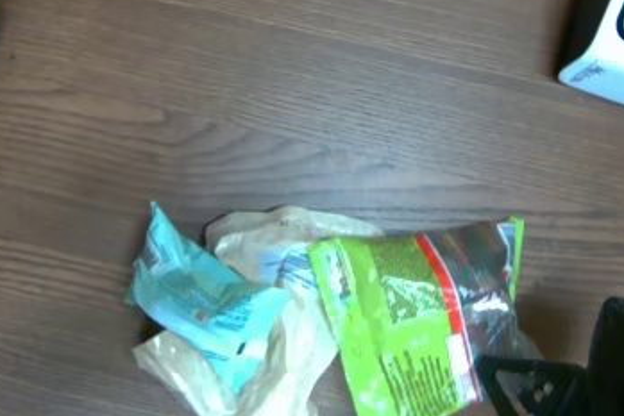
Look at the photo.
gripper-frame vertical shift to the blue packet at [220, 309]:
down by 7.7 inches
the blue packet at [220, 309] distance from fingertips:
11.4 inches
